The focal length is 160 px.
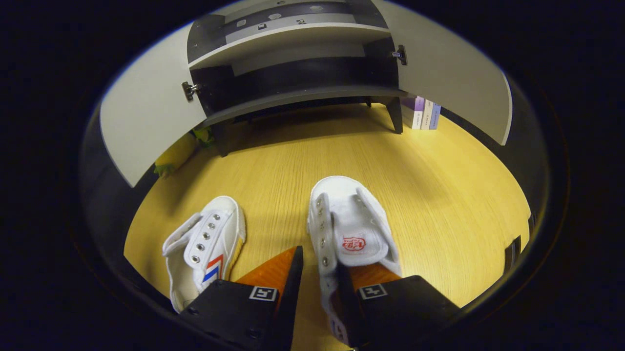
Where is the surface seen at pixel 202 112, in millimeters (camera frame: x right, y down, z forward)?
(-265, -183, 274)

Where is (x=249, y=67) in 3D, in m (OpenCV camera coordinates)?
(-0.243, -0.482, 0.407)

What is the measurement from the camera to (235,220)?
18.0 cm

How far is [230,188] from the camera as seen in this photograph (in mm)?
275

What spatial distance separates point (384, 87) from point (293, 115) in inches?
13.44

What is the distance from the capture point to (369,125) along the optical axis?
0.387 m

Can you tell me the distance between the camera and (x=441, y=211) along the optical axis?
172mm

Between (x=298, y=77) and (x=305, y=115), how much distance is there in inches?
6.94

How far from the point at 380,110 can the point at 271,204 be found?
49.8 centimetres

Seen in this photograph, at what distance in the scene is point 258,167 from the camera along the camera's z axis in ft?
1.017

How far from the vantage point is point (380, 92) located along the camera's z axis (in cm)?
25.2

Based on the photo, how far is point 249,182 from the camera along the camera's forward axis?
0.281 meters

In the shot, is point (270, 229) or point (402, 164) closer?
point (270, 229)

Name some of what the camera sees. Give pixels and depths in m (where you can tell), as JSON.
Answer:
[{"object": "open shoe cabinet", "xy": [293, 58]}, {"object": "floor", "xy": [439, 185], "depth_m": 0.206}]

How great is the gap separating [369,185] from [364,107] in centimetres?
42.4

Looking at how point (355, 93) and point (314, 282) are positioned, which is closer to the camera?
point (314, 282)

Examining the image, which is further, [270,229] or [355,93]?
[355,93]

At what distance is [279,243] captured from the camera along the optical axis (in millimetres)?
184
